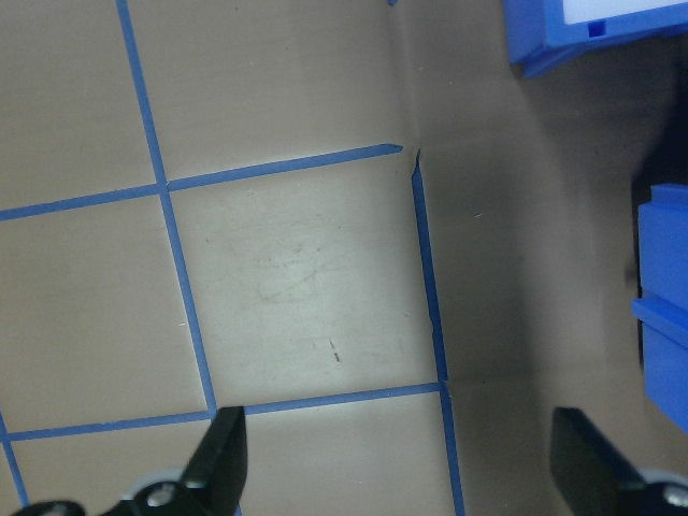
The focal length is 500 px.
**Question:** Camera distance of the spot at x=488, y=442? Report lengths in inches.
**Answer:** It's roughly 19.7 inches from the lens.

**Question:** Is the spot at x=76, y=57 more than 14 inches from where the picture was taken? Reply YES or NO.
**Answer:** YES.

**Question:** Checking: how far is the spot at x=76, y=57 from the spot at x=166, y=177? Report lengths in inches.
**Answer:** Straight line: 5.4 inches.

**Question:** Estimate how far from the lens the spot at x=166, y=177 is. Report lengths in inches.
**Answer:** Close to 18.8 inches.

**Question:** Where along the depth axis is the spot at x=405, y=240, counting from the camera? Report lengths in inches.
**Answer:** About 18.5 inches.

